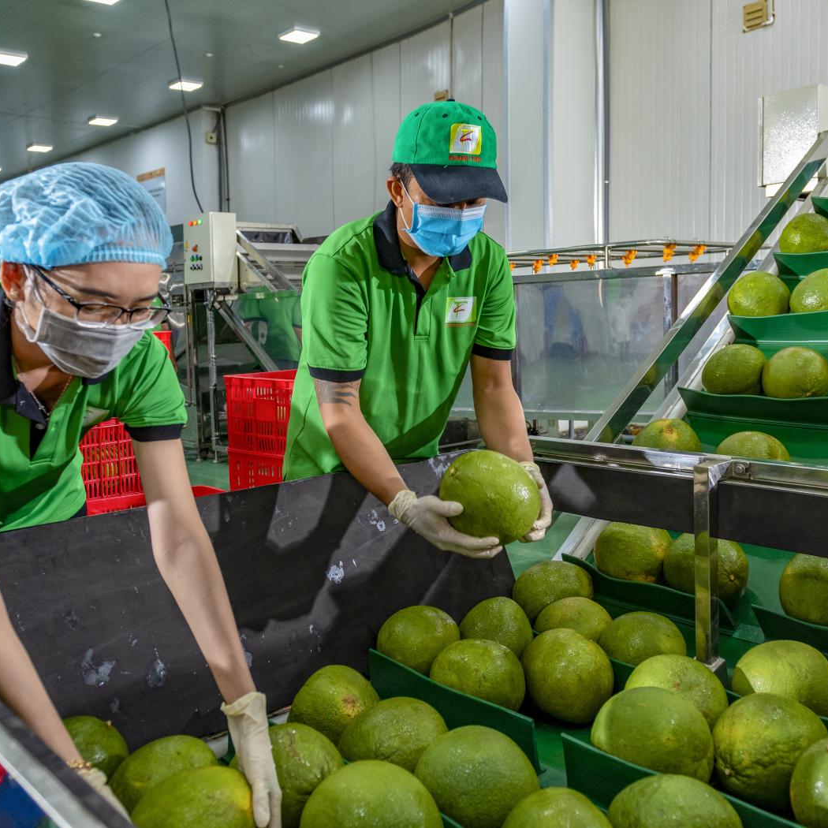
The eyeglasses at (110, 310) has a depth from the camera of 1.332 m.
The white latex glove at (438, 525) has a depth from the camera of 1.628 m.
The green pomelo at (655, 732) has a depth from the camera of 1.298 m.
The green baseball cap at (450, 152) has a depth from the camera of 1.792 m.
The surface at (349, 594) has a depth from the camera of 1.777 m.
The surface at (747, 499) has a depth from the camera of 1.564 m.
